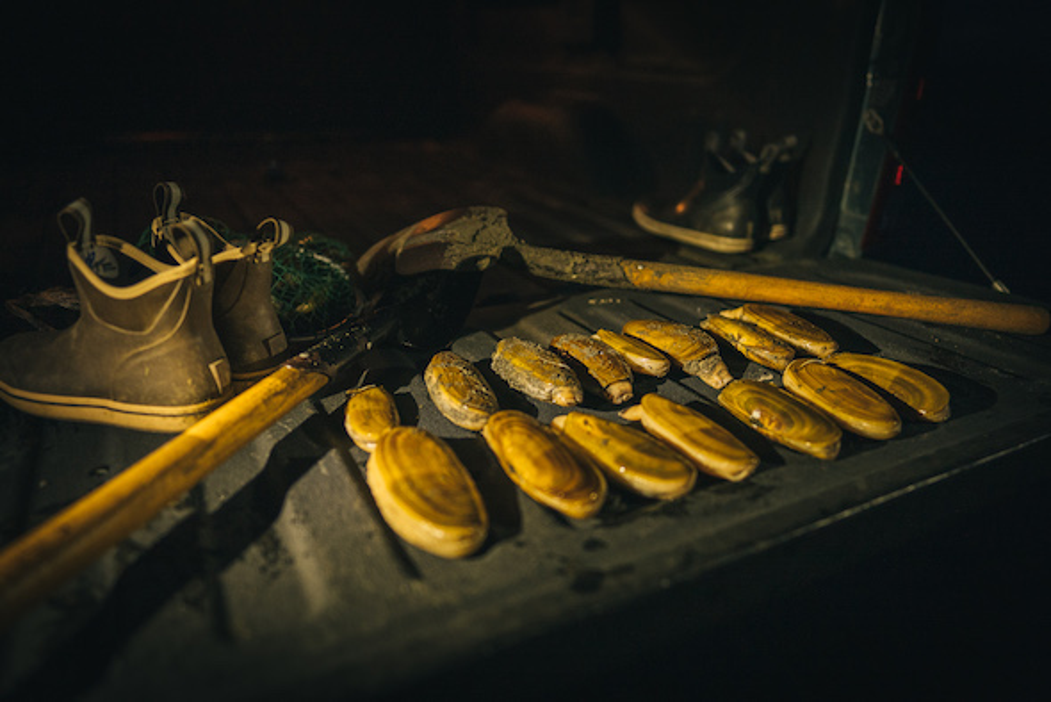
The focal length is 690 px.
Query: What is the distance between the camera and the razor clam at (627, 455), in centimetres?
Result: 55.0 centimetres
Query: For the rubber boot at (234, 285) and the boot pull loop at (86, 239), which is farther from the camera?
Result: The rubber boot
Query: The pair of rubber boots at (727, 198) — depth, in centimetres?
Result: 121.4 centimetres
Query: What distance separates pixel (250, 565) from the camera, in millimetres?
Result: 490 millimetres
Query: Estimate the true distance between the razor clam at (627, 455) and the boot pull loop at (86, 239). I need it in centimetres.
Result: 46.0 centimetres
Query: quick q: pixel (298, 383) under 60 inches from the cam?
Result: Yes
